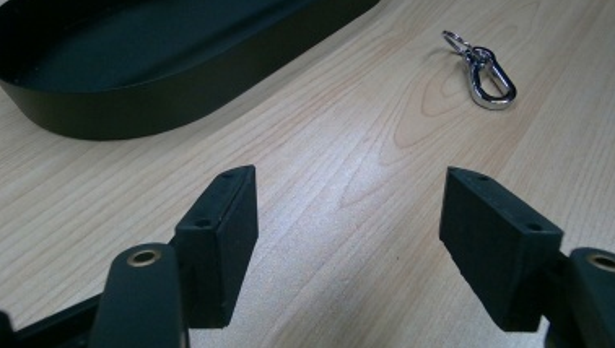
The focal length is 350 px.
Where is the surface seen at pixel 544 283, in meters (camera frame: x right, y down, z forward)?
(0.045, 0.021, 0.066)

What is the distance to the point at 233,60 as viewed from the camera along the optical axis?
0.19 metres

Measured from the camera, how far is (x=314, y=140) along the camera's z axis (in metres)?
0.18

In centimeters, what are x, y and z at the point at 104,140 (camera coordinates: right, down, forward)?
(-10.4, -1.7, 18.2)

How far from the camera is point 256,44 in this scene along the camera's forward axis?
0.641 feet

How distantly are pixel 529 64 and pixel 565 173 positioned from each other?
0.09 meters

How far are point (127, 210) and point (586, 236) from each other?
195 mm

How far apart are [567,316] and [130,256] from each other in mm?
80

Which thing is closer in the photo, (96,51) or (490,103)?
(490,103)

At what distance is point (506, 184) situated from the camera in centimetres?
16.0

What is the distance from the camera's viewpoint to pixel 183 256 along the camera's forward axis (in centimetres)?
7.1

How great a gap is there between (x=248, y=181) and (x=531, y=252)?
0.07 meters

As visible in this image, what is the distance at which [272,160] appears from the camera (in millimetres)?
174

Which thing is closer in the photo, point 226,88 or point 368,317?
point 368,317

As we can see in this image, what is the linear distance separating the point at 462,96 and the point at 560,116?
52 millimetres

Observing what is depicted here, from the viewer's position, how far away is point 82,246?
0.482 ft

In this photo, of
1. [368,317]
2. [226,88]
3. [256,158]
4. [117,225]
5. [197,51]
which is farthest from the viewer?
[197,51]

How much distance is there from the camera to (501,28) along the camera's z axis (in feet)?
0.80

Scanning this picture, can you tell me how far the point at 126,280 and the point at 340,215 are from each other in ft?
0.33

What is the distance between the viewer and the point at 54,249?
14.6 cm

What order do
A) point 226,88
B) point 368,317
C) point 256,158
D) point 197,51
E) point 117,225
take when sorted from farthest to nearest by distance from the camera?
point 197,51
point 226,88
point 256,158
point 117,225
point 368,317

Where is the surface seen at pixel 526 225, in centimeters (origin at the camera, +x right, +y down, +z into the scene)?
(4.2, 1.0, 6.7)

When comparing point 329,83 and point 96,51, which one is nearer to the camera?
point 329,83
